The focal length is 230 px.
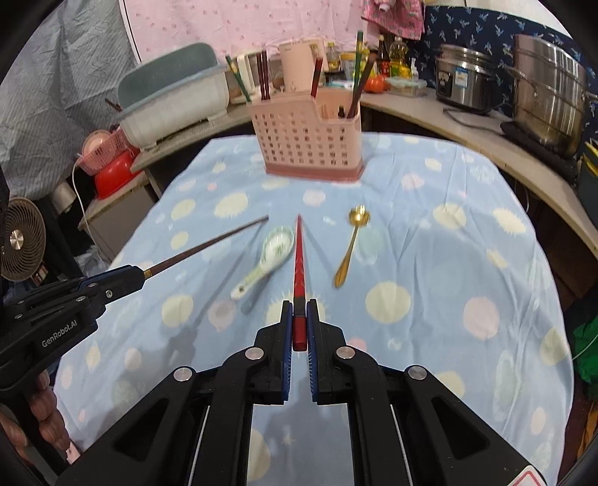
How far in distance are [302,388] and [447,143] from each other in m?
0.512

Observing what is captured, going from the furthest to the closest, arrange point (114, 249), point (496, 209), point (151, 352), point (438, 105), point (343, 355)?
point (114, 249)
point (438, 105)
point (496, 209)
point (151, 352)
point (343, 355)

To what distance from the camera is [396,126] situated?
0.666m

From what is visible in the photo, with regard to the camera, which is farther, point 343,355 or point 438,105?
point 438,105

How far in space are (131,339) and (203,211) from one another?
244 mm

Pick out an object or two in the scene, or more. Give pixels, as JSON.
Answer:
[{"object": "red chopstick", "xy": [299, 258]}]

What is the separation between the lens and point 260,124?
352 mm

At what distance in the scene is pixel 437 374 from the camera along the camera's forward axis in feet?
0.509

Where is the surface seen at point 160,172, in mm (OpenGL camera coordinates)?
(-464, 263, -633)

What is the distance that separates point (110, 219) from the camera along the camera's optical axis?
62.4 cm

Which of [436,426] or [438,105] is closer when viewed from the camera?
[436,426]

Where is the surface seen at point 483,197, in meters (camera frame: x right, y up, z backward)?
(0.291, 0.087, -0.277)

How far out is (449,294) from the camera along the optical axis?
8.00 inches

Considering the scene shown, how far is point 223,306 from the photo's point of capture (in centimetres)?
24.1

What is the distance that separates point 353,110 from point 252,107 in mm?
165

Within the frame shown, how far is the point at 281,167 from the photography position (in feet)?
1.329

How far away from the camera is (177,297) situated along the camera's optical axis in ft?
0.844

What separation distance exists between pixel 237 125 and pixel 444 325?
69.5cm
